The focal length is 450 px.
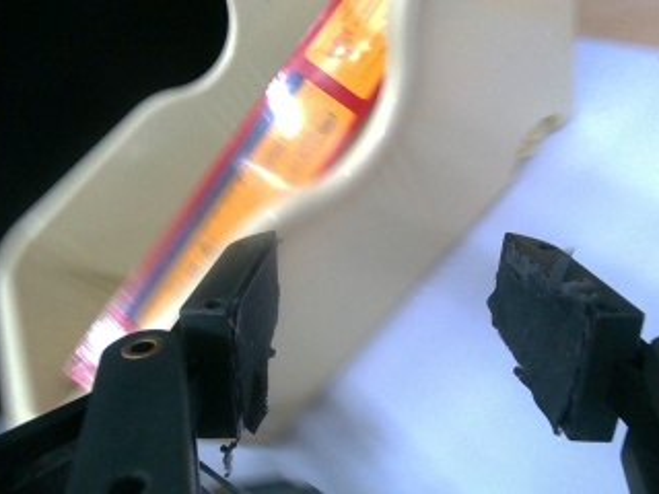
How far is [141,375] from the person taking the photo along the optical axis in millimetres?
64

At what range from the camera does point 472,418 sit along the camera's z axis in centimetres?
25.2

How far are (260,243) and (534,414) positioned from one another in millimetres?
206

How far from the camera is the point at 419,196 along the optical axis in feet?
0.848

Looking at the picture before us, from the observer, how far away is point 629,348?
0.069 meters

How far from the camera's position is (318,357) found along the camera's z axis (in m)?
0.285

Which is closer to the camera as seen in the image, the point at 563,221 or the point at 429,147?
the point at 429,147

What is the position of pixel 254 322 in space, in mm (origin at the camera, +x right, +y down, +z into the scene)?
(-14, 14, 85)

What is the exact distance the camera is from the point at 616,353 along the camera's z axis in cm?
7.0

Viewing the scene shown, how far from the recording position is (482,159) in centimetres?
27.9

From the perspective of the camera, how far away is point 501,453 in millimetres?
237

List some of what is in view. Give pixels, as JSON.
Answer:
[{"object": "orange box", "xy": [301, 124]}]

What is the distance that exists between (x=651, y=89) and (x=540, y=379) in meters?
0.309

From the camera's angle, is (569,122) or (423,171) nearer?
(423,171)

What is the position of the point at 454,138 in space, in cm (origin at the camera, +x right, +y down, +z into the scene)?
(7.0, -6.1, 25.0)

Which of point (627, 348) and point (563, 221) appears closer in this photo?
point (627, 348)

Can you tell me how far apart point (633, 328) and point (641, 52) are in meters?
0.342

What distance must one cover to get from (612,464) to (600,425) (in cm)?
18.2
